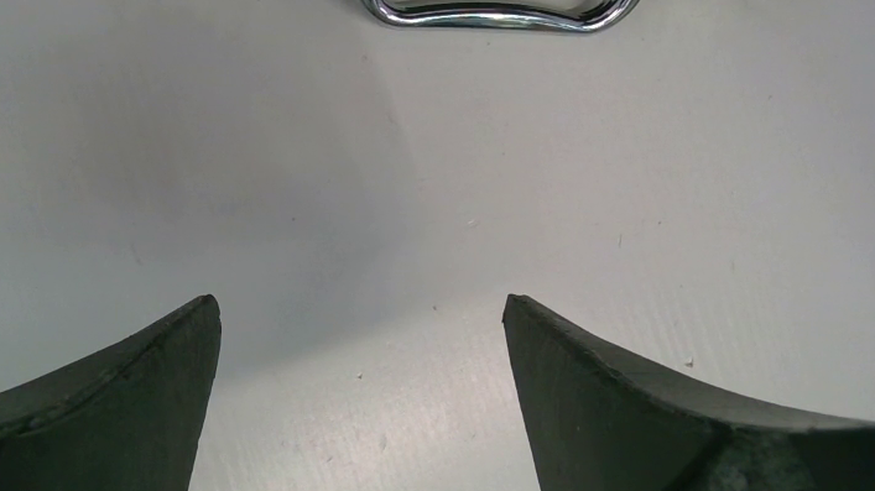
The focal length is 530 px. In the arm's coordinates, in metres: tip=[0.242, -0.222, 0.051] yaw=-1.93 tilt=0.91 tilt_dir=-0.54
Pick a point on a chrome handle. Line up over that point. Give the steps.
Chrome handle: pixel (462, 14)
Going straight down, the gripper lands at: (334, 294)
Offset right in the image: about 0.048 m
Offset up in the image: about 0.105 m
Image right, in the arm's axes = (cos(yaw), sin(yaw)) = (cos(-1.93), sin(-1.93)) = (-0.352, -0.936)
Image up, in the arm's axes = (-sin(yaw), cos(yaw)) = (0.936, -0.352)
Move = offset right * image right + offset up * image up = 0.048 * (-0.352, -0.936) + 0.105 * (0.936, -0.352) = (0.081, -0.082) m
New position = tip + move = (0.242, -0.222) + (0.081, -0.082) = (0.323, -0.304) m
Length of the move = sqrt(0.081^2 + (-0.082)^2) = 0.115 m
Lined up to begin with (within 0.02 m)? 0.115 >= 0.02, so no
